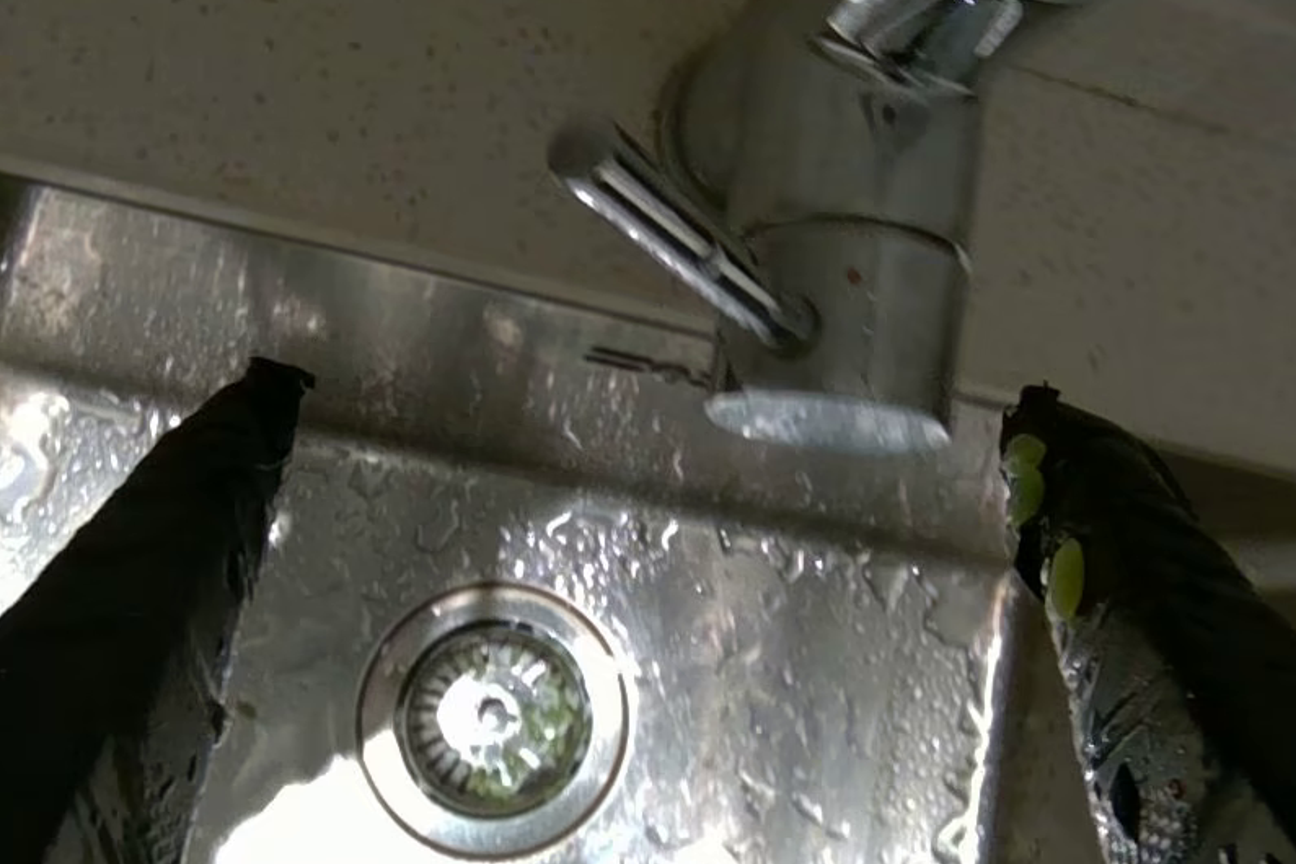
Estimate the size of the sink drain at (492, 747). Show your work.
True span ≈ 11.1 cm
Opposite edges: (492, 584), (492, 856)
Span in pixels = 856 - 584 = 272 px
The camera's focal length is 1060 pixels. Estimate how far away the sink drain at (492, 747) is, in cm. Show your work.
Distance from the camera = focal length · true span / span in pixels = 1060 · 11.1 / 272 = 43.3 cm
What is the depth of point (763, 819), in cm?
45.5
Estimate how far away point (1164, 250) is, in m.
0.274
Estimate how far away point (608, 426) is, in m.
0.360
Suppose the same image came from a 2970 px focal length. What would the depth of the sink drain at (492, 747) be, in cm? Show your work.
Distance from the camera = focal length · true span / span in pixels = 2970 · 11.1 / 272 = 121.2 cm
